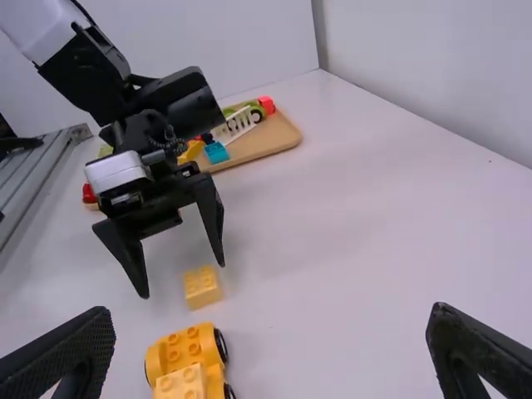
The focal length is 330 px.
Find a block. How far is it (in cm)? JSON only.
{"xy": [200, 282], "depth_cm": 31.8}
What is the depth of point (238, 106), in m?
0.714
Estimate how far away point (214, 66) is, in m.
0.826
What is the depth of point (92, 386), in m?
0.084
